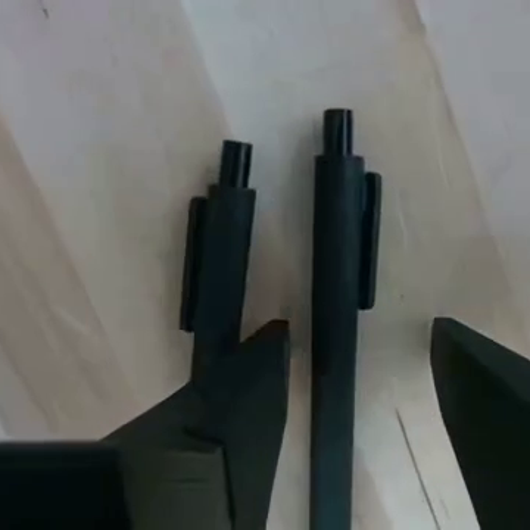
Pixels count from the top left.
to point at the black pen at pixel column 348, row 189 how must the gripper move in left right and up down Just 0.6 centimetres left and 3.5 centimetres up.
